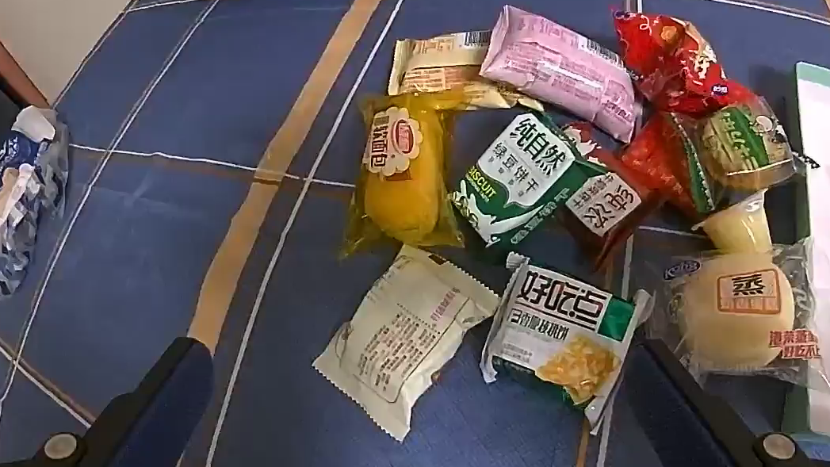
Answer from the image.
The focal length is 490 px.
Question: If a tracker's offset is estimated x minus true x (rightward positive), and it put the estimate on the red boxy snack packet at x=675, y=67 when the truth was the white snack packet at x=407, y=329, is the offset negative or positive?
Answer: positive

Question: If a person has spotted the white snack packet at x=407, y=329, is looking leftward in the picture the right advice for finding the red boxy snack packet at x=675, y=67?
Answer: no

